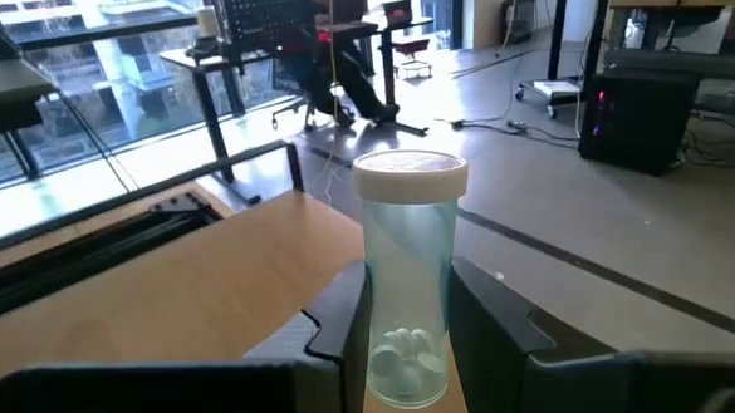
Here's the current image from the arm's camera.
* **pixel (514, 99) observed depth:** 336 cm
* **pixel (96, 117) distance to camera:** 313 cm
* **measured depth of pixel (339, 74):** 297 cm
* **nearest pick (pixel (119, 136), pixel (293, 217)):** pixel (293, 217)
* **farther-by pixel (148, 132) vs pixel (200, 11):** 101 cm
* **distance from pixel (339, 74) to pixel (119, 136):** 184 cm
